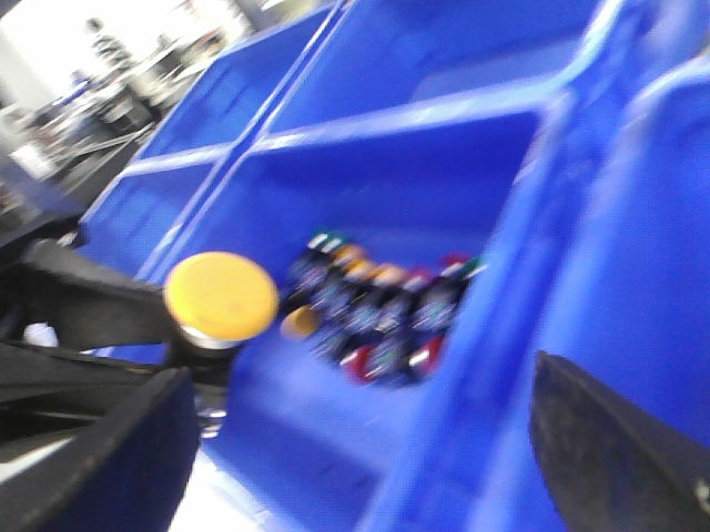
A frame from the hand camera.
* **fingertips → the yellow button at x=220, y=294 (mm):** 92
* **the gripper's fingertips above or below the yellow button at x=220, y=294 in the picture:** below
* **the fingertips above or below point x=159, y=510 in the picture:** above
